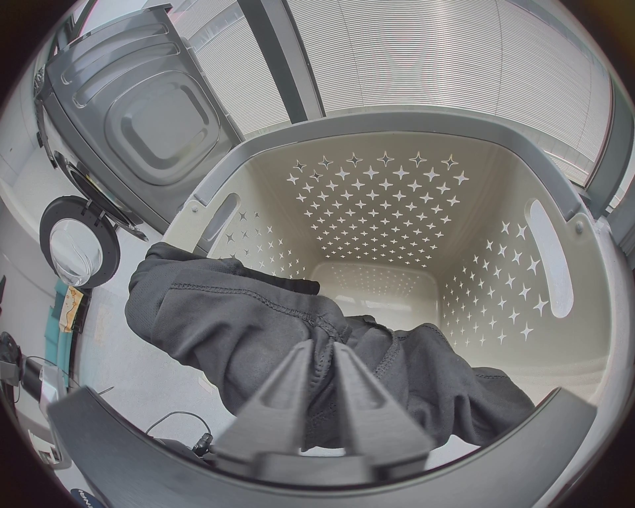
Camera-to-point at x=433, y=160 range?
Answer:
169 mm
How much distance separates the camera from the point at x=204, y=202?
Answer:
189 mm
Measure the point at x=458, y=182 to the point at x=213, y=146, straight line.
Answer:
560 mm
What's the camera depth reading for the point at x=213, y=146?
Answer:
389 mm
